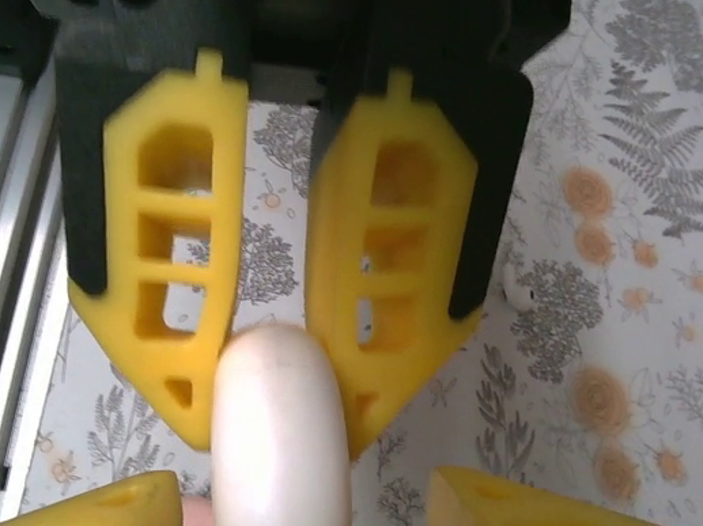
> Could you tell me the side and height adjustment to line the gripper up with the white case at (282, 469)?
Correction is 0.3 cm to the left and 2.2 cm up.
